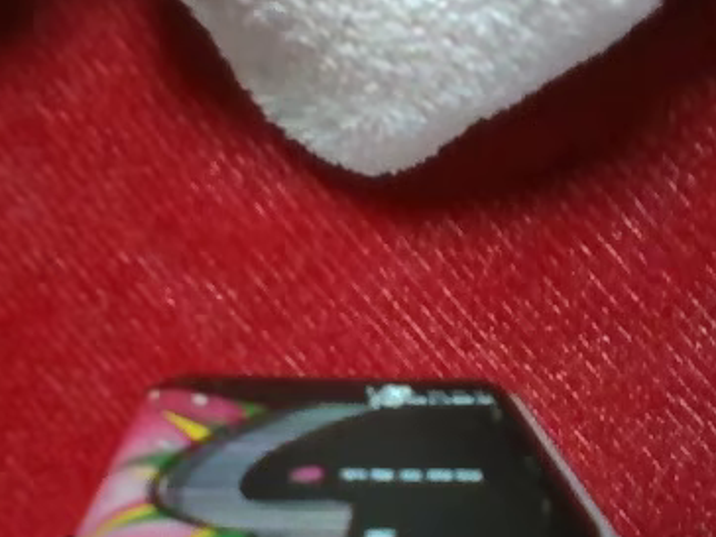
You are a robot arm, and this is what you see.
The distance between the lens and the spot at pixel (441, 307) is 0.19 m.
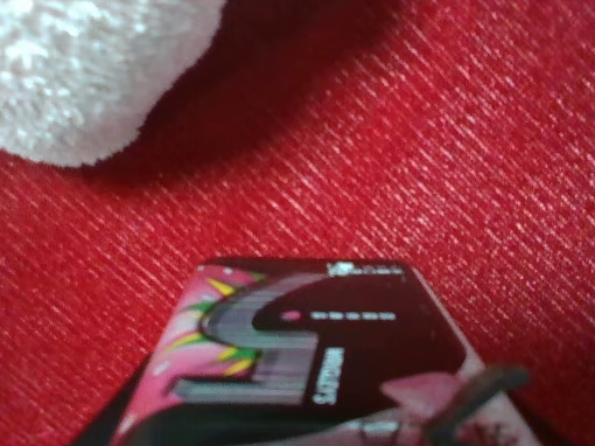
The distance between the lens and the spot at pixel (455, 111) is 0.13 m.
